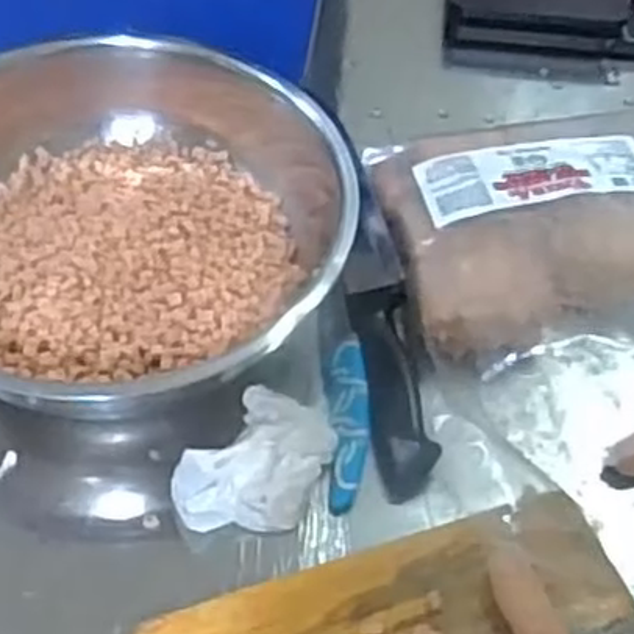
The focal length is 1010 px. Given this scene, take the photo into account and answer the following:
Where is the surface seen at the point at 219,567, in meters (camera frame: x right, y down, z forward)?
(-0.048, 0.123, 0.498)

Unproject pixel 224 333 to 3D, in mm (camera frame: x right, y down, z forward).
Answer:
(-51, 9, 556)

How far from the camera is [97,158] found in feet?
2.080

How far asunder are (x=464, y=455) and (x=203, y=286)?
16.9 cm

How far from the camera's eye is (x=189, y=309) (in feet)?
1.818

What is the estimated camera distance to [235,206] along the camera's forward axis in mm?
609

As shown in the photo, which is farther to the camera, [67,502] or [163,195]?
[163,195]

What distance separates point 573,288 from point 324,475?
0.174 metres

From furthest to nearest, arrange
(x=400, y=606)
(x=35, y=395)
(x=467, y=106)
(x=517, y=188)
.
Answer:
1. (x=467, y=106)
2. (x=517, y=188)
3. (x=35, y=395)
4. (x=400, y=606)

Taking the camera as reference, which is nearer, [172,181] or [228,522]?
[228,522]

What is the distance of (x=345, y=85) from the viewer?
2.722ft

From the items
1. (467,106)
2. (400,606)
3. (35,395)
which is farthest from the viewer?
(467,106)

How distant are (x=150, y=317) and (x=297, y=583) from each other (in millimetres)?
165

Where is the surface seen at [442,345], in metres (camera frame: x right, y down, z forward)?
(0.068, 0.016, 0.553)

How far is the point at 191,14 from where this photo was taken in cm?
61.3

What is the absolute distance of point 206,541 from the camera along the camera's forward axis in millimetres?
508

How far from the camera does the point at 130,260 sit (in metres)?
0.556

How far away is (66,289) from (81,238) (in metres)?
0.032

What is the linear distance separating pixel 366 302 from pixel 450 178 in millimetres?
91

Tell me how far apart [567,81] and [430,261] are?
0.244m

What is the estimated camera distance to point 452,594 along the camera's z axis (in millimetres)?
475

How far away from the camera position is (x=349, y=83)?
0.836 meters
